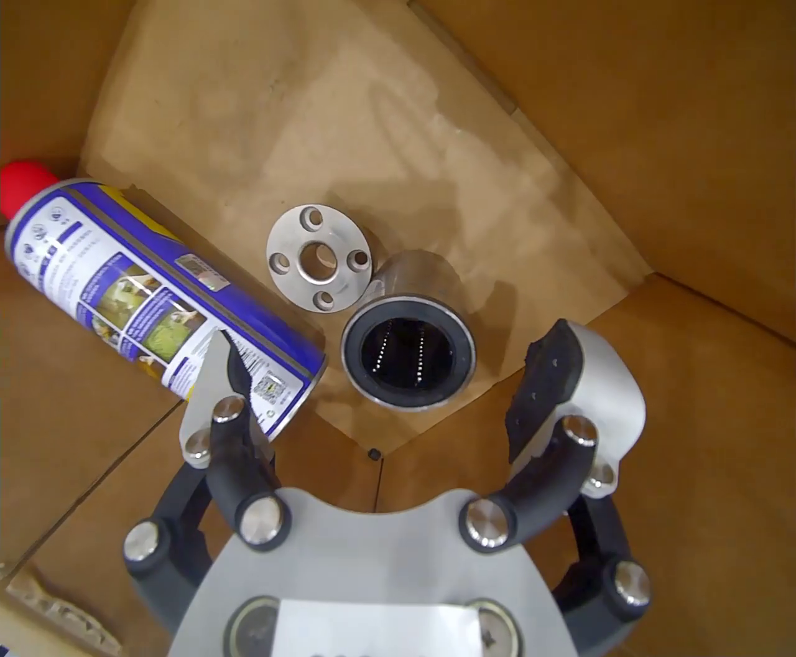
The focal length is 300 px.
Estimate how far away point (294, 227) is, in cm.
13.9
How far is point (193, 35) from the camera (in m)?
0.13
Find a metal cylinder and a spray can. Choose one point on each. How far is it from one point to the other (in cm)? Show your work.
Metal cylinder: pixel (407, 348), depth ~ 12.0 cm
Spray can: pixel (109, 265), depth ~ 12.9 cm
Offset in the image plane ~ 13.8 cm
Depth offset = 12.9 - 12.0 = 0.9 cm
Straight-line distance = sqrt(offset in the image plane**2 + depth offset**2) = sqrt(13.8**2 + 0.9**2) = 13.8 cm
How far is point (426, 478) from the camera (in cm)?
18.3
